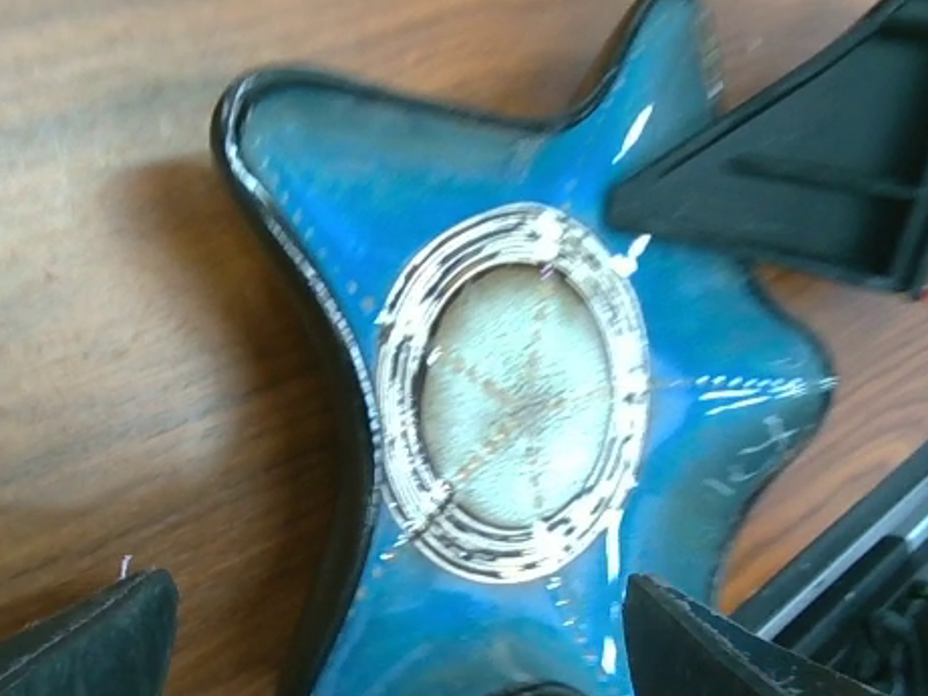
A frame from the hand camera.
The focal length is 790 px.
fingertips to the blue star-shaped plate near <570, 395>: 10.2 cm
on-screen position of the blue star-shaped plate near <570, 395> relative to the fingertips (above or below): above
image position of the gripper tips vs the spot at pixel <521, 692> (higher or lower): higher
